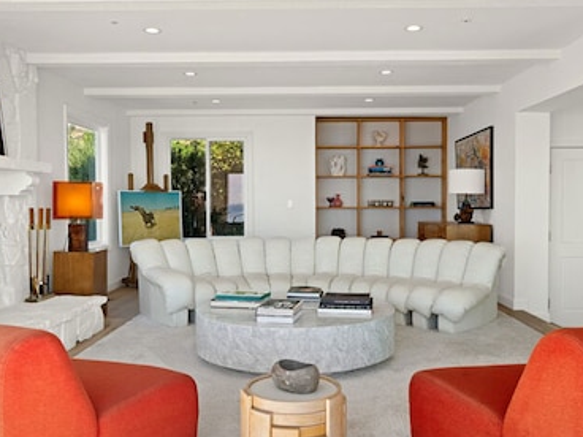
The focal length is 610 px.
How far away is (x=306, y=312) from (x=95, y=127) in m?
4.59

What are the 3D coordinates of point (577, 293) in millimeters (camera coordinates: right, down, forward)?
(3148, 829, 6729)

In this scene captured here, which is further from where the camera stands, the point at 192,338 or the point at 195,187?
the point at 195,187

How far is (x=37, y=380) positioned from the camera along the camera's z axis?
2135mm

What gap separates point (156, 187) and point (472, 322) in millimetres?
4718

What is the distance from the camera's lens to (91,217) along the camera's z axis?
5.82 m

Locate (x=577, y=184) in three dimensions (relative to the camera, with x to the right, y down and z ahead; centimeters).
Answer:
(313, -37, 670)

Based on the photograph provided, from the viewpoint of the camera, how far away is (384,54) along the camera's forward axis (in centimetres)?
546

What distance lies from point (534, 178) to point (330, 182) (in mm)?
3601

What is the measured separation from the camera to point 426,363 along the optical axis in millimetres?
4332

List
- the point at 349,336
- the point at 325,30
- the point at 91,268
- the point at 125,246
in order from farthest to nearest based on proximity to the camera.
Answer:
the point at 125,246 → the point at 91,268 → the point at 325,30 → the point at 349,336

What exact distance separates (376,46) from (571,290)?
3.58 m

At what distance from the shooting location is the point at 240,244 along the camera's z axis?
21.1ft

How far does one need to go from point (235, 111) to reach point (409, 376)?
567 centimetres

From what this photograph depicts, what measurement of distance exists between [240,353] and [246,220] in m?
5.21

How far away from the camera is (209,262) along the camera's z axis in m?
6.18

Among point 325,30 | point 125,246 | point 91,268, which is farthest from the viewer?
point 125,246

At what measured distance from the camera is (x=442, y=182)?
9.45 meters

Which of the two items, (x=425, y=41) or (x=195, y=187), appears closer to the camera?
(x=425, y=41)

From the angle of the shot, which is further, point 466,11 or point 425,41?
point 425,41

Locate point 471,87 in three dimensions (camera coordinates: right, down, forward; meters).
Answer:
(2.05, -1.49, 6.98)

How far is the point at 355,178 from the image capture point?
9433 mm

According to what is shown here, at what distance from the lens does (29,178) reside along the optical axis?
507 centimetres
